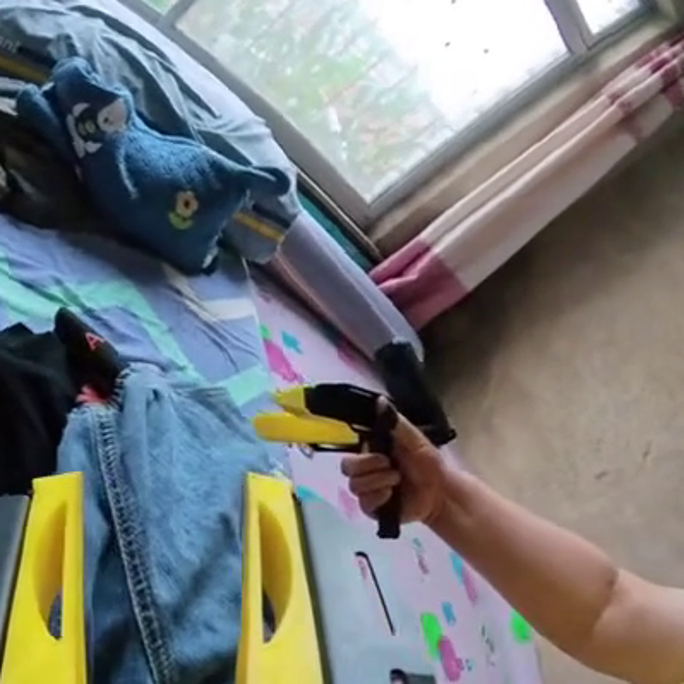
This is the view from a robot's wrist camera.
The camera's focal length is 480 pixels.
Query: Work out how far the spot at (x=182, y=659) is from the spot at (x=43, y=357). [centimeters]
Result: 24.3 cm
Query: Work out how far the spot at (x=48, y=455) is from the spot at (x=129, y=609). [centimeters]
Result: 12.2 cm
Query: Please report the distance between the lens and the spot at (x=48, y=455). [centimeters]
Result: 27.0 cm
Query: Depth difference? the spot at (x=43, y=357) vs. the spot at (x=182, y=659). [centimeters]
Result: 9.8 cm
